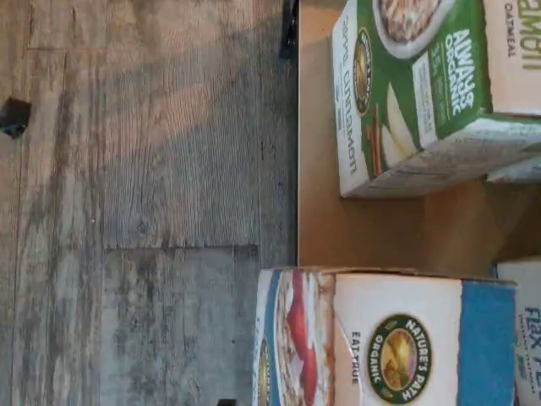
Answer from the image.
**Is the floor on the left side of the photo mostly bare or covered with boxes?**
The floor on the left is mostly bare.

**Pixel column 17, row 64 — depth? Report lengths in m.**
0.450 m

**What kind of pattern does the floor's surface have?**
Weathered wood-plank grain

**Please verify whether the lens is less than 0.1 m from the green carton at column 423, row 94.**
No

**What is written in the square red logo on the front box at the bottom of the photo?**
The logo is not square and red but a dark green oval, and it reads "Nature's Path Organic".

